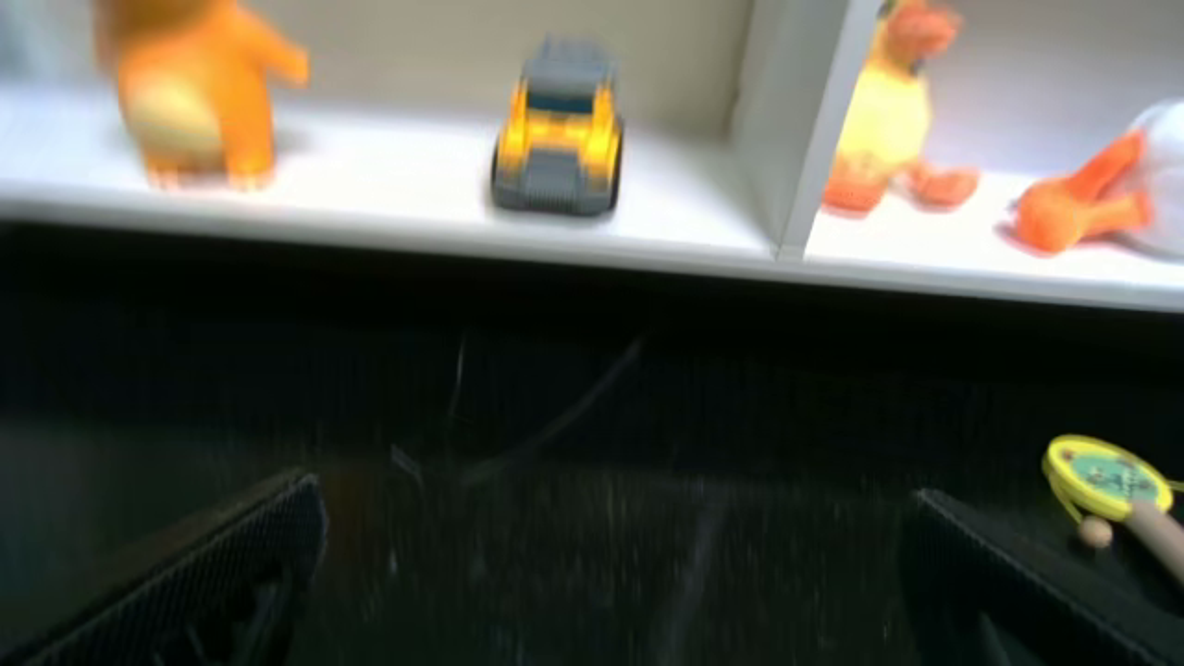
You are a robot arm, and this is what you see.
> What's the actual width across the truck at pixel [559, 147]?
59 millimeters
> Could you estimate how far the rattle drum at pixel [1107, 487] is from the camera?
304 millimeters
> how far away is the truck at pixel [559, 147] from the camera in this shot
295 millimeters
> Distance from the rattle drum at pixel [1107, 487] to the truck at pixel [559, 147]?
328 millimeters
